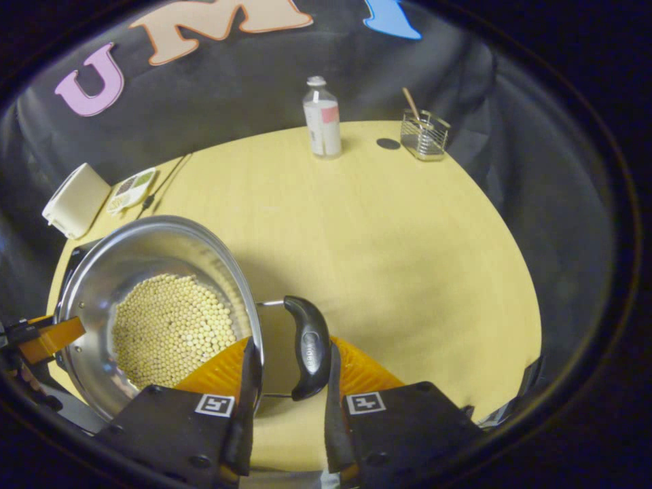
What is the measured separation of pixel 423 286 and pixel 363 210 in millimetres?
161

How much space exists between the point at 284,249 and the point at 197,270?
0.467 feet

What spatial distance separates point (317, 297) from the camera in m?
0.270

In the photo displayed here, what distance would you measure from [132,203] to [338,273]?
521 mm

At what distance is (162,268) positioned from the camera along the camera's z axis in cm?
18.6

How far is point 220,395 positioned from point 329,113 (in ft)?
1.378

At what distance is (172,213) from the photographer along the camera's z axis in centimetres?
36.2

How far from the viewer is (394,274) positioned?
0.284m

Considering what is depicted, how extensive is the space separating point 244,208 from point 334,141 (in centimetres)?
22.5

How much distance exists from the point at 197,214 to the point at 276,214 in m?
0.161

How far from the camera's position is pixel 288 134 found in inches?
19.32

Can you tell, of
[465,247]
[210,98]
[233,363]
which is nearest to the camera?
[233,363]

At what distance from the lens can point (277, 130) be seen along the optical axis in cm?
50.5

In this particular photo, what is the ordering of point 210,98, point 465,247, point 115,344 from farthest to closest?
point 210,98
point 465,247
point 115,344

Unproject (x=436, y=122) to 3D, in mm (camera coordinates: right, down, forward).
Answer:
(257, -296, 361)

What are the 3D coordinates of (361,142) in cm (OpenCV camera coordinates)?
(9.3, -26.6, 45.6)

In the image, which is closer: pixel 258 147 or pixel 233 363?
pixel 233 363

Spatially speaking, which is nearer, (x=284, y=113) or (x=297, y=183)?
(x=297, y=183)

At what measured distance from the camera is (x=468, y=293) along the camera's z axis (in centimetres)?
26.3

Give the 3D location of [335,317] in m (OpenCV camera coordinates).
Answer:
(0.014, 0.101, 0.255)

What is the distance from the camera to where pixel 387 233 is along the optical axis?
32.0 cm

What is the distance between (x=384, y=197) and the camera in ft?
1.179

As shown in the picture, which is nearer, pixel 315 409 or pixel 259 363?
pixel 259 363
